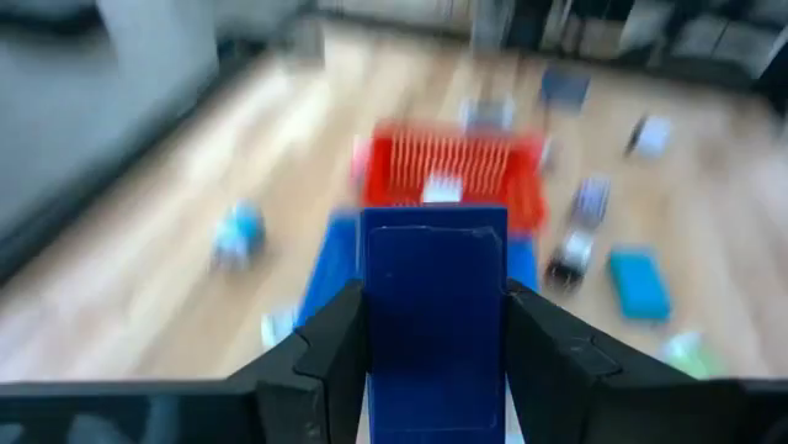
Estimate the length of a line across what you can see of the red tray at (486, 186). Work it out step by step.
Real span ≈ 15.4 cm
Edge pixels: (370, 162), (539, 186)
Span in pixels = √((539 − 370)² + (186 − 162)²) = 171 px
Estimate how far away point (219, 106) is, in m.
0.495
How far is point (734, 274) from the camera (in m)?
0.364
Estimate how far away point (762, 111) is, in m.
0.569
